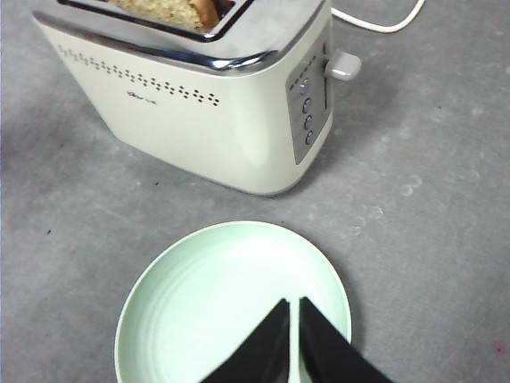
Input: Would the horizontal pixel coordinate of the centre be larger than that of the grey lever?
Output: no
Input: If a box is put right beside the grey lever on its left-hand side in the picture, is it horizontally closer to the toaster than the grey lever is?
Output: yes
